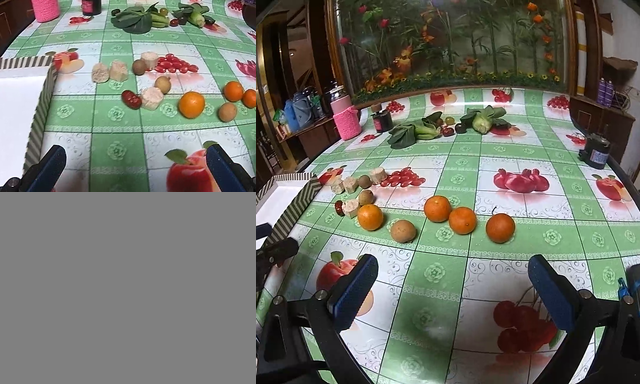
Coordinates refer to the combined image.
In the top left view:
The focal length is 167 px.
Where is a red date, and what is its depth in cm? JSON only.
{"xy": [131, 99], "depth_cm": 20.7}
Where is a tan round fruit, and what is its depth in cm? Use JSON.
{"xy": [227, 112], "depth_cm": 19.6}
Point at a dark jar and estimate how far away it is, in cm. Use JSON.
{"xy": [91, 4], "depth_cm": 39.3}
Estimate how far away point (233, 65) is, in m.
0.302
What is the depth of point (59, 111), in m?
0.202
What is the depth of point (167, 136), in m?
0.189
